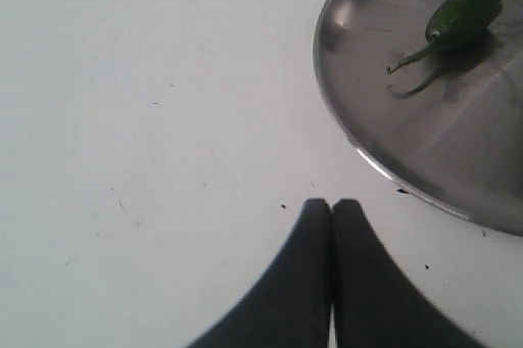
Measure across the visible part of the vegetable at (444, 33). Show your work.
True span ≈ 2.5 cm
Endpoints: (429, 19), (460, 49)
Apparent span = √((460 - 429)² + (49 - 19)²) = 43 px
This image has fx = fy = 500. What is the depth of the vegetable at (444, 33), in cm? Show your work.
Distance from the camera = focal length · true span / apparent span = 500 · 2.5 / 43 = 29.1 cm
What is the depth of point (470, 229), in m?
0.226
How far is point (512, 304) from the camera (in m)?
0.202
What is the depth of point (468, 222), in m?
0.228
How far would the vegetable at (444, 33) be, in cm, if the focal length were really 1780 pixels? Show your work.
Distance from the camera = focal length · true span / apparent span = 1780 · 2.5 / 43 = 103.5 cm
